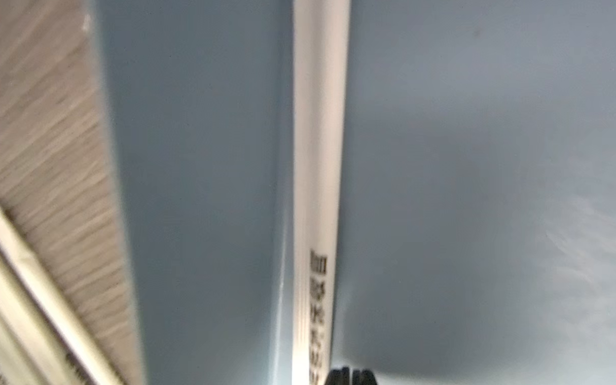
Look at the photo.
Question: At what distance from the camera does the point at 338,89 appear in cm?
Answer: 7.9

Question: Let me know the depth of the point at 441,247. Answer in cm.
Answer: 8.2

Question: The point at 441,247 to the point at 528,28, how far in cm?
Answer: 4.9

Question: Could you estimate how far the point at 436,211 is from the camera in cm?
Answer: 7.9

Question: Say how far the point at 33,328 is from the point at 568,93. Answer in cm.
Answer: 21.6

Question: quick q: the point at 568,93 under 10 cm from the cam?
Answer: yes

